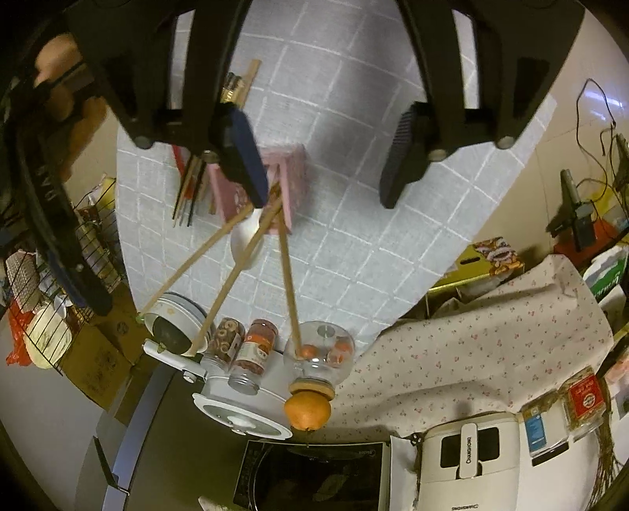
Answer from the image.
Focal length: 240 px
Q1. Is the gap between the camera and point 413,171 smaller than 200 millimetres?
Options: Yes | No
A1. Yes

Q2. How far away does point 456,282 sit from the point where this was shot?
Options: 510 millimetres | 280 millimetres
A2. 510 millimetres

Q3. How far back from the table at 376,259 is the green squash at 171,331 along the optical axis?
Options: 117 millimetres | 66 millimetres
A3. 66 millimetres

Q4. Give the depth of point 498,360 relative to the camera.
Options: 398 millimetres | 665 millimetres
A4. 398 millimetres

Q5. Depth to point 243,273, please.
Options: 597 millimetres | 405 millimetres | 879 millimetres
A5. 405 millimetres

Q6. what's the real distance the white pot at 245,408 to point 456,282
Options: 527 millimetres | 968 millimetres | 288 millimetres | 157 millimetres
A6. 527 millimetres

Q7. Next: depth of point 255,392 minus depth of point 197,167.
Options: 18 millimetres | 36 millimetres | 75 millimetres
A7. 75 millimetres

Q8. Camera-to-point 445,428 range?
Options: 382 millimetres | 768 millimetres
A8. 382 millimetres

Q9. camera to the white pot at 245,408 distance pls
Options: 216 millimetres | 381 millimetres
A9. 381 millimetres

